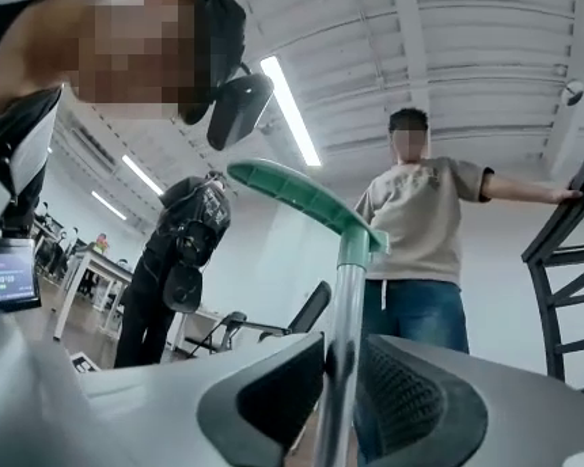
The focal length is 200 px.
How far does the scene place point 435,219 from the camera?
1.923 ft

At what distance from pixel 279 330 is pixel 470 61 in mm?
2663

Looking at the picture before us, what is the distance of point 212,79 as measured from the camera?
114mm

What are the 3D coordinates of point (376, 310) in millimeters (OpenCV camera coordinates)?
(257, 244, 579)

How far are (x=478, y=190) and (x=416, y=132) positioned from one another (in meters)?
0.41

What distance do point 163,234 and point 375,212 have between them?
3.817 ft

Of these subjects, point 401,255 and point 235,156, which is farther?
point 235,156

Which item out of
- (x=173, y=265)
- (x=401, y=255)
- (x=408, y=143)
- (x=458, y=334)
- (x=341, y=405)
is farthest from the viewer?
(x=173, y=265)

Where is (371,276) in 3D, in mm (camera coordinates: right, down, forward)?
(258, 143, 632)

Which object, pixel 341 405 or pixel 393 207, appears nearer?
pixel 341 405

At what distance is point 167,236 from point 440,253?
1.33 meters

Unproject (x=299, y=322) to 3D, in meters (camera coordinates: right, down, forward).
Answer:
(0.026, 0.469, 1.043)

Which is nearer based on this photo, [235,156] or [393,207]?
[393,207]

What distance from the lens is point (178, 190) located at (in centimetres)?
128.5

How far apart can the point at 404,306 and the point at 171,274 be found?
3.664 ft

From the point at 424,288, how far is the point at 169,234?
1.29 m

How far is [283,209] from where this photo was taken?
10.593 ft

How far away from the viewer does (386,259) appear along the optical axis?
2.006ft

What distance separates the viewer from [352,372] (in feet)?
0.30

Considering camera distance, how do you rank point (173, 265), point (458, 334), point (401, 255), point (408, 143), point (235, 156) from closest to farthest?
point (458, 334), point (401, 255), point (408, 143), point (173, 265), point (235, 156)

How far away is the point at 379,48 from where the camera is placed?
141.8 centimetres

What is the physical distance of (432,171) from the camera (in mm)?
705

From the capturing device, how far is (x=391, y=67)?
59.71 inches
